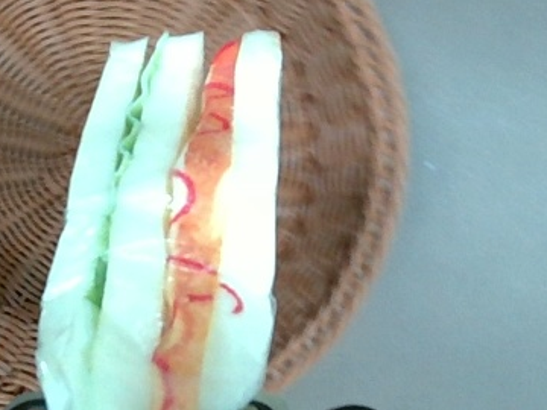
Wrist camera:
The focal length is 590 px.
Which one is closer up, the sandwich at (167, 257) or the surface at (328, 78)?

The sandwich at (167, 257) is closer to the camera.

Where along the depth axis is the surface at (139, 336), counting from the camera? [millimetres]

119 mm.

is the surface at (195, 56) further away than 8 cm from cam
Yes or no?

Yes

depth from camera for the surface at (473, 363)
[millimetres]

Around 362 mm.

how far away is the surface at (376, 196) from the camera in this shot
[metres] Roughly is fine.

That's 0.29 m.

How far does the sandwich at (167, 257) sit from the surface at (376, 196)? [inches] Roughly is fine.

Straight line: 7 in.

